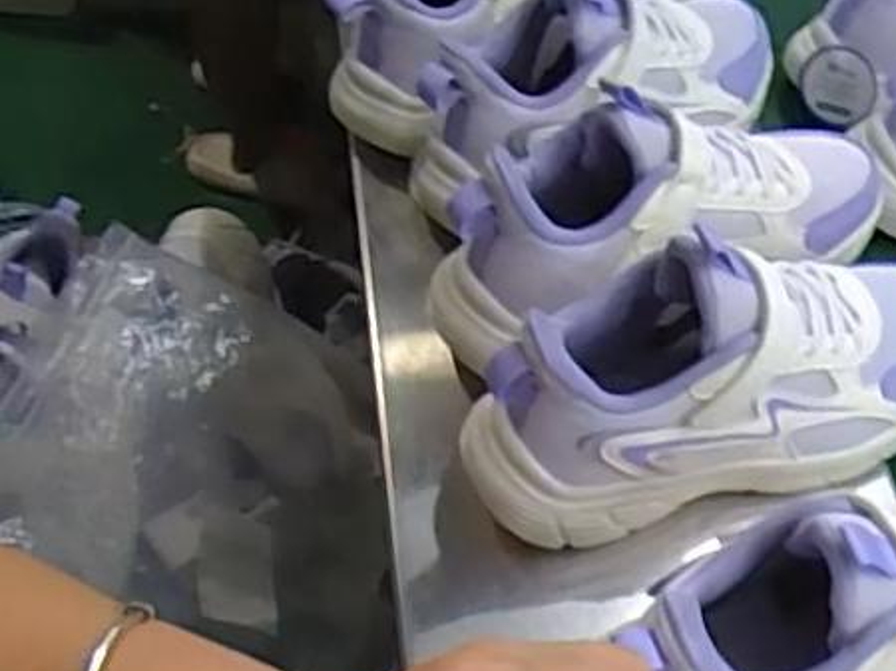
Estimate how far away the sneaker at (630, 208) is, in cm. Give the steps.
Opposite edges: (429, 295), (873, 160)
True size across the line of sight: about 21.8 cm
Apparent size = sqrt((873 - 429)^2 + (295 - 160)^2) = 464 px
Focal length: about 1140 px
Depth = focal length * true size / apparent size = 1140 * 21.8 / 464 = 53.6 cm
